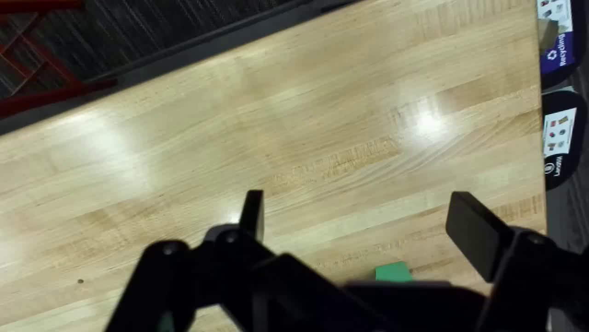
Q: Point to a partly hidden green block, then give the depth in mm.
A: (393, 272), 403 mm
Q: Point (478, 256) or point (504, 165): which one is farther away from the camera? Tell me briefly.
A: Between point (478, 256) and point (504, 165), the greater distance from the camera belongs to point (504, 165).
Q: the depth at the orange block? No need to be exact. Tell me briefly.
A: I can't spot any orange block.
